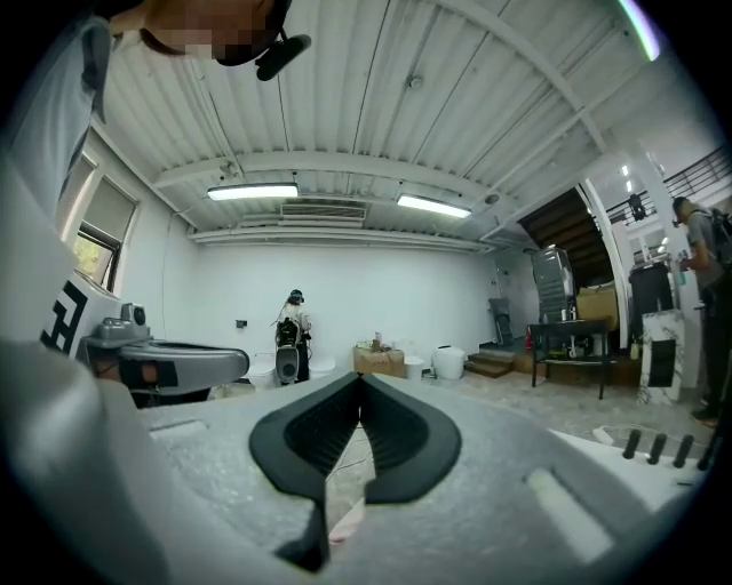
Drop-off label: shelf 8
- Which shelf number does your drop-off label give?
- The drop-off label gives shelf 8.
- Taking depth into account, what's the distance between point 294,247 and the person near 286,335 (meters)? A rough figure will do. Tell me briefly.
- The distance is about 1.6 metres.
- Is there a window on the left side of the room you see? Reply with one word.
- Yes
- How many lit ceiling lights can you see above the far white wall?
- There are two lit ceiling lights above the far wall.
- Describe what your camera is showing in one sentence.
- A fisheye view past a gripper's dark-padded jaws shows a white-walled room with a corrugated ceiling, a cardboard box by the far wall, a dark table, and people around the space.
